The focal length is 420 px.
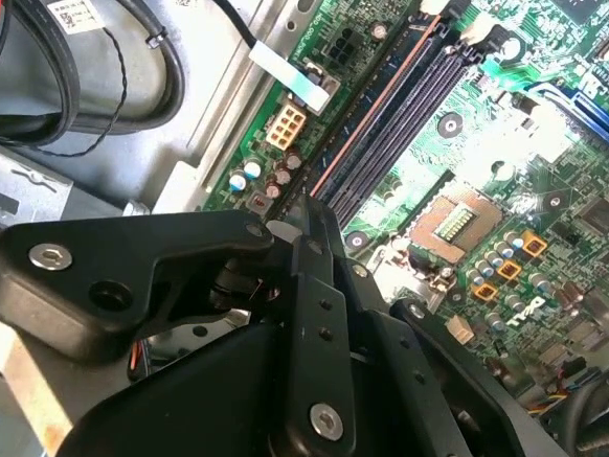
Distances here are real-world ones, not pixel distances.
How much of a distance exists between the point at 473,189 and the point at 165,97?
15.9cm

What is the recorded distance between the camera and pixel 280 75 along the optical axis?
0.545 feet

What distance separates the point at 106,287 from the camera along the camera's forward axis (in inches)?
2.76

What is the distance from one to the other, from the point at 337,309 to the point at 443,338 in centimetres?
3.5

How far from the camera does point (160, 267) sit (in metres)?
0.084

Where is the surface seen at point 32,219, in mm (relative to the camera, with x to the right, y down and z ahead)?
(-111, -4, 166)

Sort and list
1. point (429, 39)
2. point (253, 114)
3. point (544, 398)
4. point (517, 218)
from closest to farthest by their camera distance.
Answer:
point (429, 39)
point (253, 114)
point (517, 218)
point (544, 398)

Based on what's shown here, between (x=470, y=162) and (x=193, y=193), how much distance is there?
14.1 cm

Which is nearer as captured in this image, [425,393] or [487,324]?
[425,393]

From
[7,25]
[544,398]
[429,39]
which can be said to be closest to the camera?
[7,25]

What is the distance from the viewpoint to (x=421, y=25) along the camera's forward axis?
152mm

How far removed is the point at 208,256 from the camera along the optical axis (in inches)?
3.76

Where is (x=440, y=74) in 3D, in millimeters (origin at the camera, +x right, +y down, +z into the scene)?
(58, -66, 178)

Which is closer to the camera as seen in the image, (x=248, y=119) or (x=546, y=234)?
(x=248, y=119)

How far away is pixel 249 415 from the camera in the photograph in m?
0.065

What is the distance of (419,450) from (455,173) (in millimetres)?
166

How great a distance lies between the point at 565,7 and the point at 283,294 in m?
0.172

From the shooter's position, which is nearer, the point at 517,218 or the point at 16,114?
the point at 16,114

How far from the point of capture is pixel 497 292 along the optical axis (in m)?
0.246

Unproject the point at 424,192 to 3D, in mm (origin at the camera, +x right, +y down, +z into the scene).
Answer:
(61, -18, 212)

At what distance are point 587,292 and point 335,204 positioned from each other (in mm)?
166

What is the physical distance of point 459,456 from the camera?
67 millimetres

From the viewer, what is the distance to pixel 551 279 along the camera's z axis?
0.243 metres
